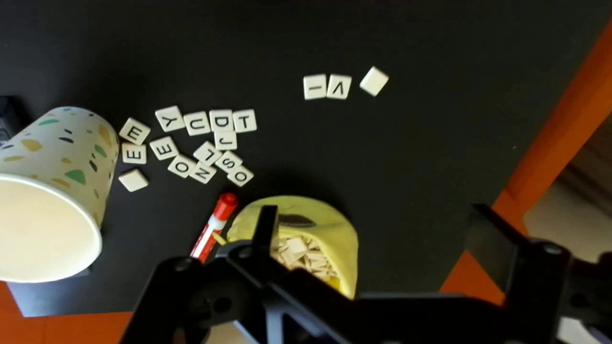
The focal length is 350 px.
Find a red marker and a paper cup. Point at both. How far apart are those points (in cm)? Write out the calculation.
Red marker: pixel (207, 237), depth ≈ 36.0 cm
Paper cup: pixel (61, 153), depth ≈ 22.2 cm
Gap across the image ≈ 9.4 cm
Depth gap = 36.0 − 22.2 = 13.8 cm
Distance = √(gap across the image² + depth gap²) = √(9.4² + 13.8²) = 16.7 cm
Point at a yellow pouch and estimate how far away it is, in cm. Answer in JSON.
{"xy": [337, 222], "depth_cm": 36.0}
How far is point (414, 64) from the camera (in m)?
0.301
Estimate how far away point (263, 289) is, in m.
0.096
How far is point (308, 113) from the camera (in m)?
0.313
